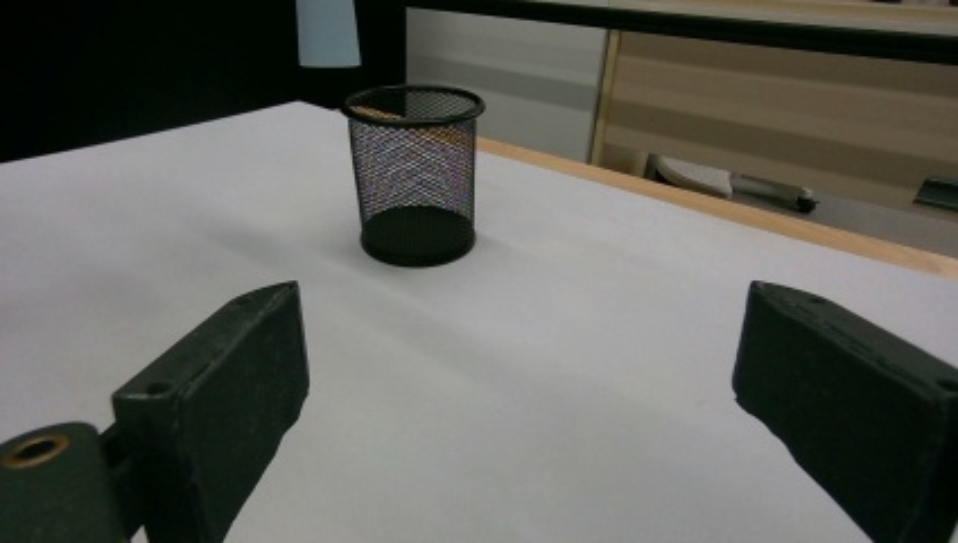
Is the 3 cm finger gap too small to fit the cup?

yes

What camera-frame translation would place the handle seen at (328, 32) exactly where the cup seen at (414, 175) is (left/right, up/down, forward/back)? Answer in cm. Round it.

right by 3 cm, then down by 6 cm, then forward by 6 cm

